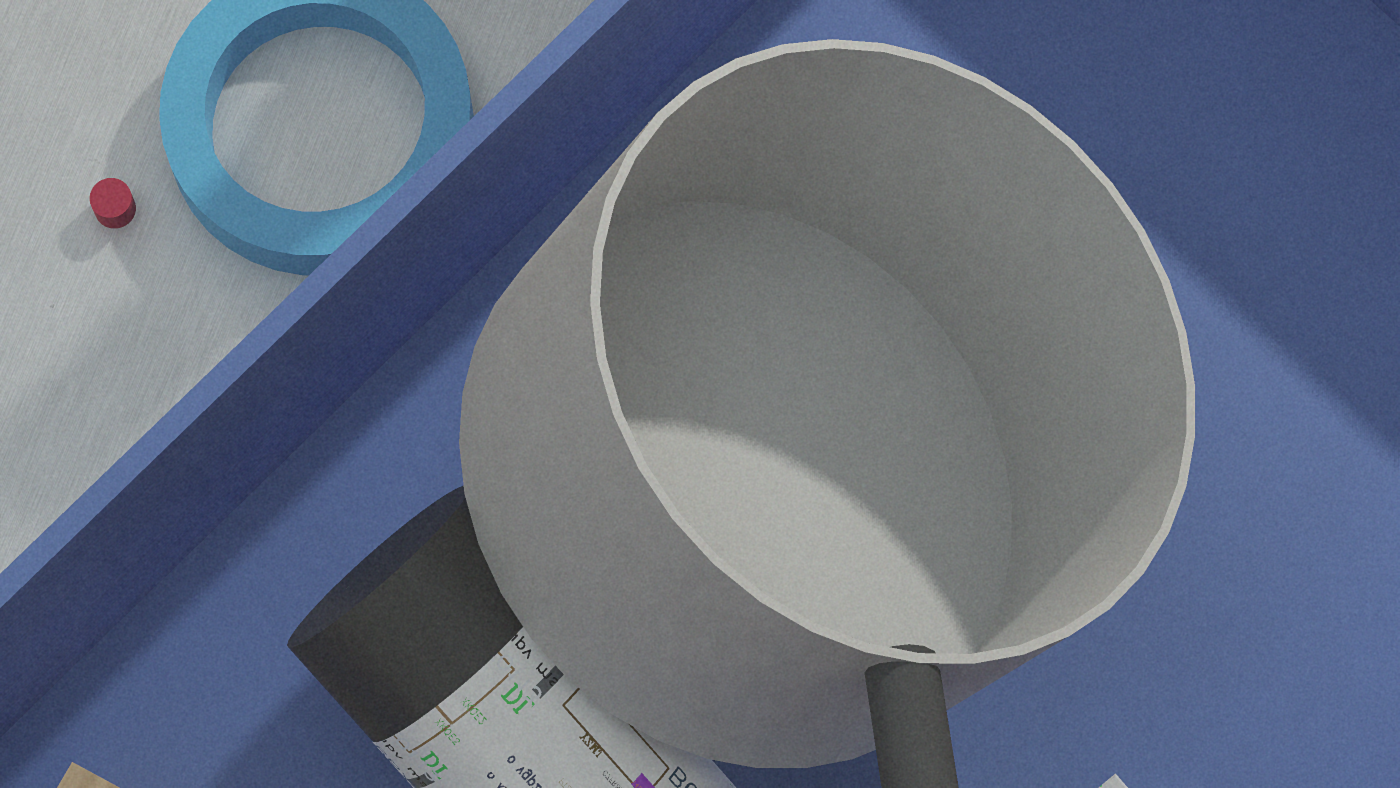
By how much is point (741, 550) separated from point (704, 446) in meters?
0.036

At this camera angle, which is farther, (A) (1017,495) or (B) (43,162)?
(B) (43,162)

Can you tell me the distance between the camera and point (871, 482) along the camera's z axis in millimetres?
1474

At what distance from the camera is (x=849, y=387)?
148.4 cm

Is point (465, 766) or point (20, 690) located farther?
point (20, 690)

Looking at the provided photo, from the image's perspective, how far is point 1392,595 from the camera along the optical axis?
1550mm

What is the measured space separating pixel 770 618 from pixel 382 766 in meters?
0.261

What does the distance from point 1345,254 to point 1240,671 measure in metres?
0.153

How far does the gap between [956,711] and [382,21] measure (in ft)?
1.018

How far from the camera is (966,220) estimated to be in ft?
4.810

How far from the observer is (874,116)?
143.7cm

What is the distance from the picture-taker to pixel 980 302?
4.876ft

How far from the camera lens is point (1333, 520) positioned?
155.7 centimetres

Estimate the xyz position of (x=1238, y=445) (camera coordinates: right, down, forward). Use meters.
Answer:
(0.184, 0.018, 1.564)

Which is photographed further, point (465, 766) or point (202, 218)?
point (202, 218)

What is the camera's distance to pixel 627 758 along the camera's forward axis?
4.647ft

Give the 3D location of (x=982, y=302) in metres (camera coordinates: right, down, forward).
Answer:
(0.092, -0.030, 1.485)
